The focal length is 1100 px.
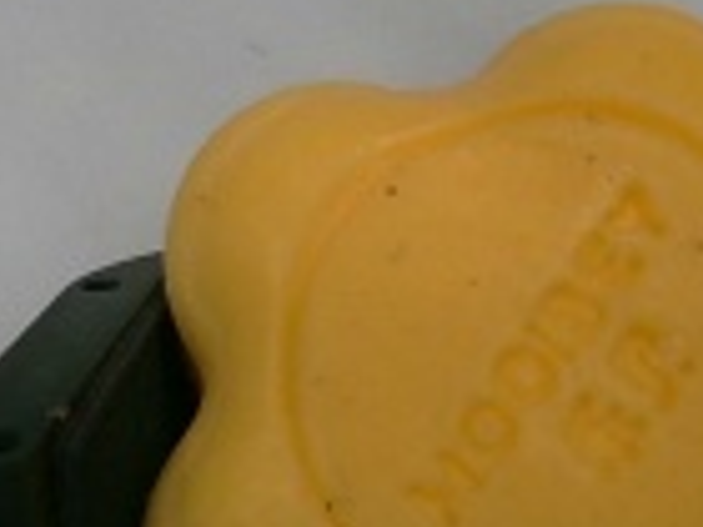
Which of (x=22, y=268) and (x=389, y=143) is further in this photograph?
(x=22, y=268)

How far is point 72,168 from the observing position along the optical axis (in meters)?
0.120

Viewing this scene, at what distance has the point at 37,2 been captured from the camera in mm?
128

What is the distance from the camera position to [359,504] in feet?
0.215

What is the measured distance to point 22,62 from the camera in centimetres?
12.5

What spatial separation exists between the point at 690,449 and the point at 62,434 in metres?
0.038

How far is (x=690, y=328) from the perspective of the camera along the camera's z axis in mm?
65

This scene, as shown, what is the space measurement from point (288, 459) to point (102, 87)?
0.068 m

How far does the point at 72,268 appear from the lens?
116 mm

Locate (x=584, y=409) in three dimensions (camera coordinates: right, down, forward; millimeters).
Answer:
(14, 9, 65)

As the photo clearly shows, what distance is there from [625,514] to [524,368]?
0.034ft

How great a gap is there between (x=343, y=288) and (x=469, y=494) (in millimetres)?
15

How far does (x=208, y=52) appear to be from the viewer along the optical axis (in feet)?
0.407

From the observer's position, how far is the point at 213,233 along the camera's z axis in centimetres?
7.4

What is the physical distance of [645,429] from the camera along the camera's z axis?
64 millimetres

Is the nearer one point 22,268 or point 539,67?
point 539,67

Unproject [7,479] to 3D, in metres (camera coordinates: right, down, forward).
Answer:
(-0.020, 0.013, 0.065)

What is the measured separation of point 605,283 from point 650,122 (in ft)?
0.037

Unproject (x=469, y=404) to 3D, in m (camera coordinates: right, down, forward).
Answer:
(0.007, 0.009, 0.066)
